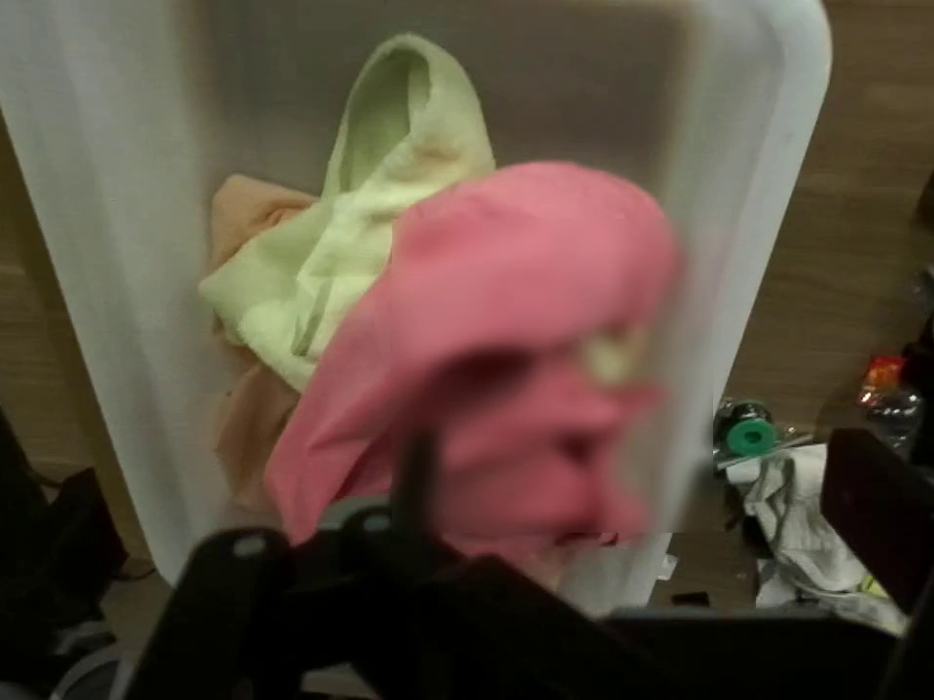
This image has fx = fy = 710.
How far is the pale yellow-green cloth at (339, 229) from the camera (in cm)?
33.1
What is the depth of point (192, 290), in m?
0.362
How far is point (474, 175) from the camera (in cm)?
31.0
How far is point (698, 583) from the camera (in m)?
0.914
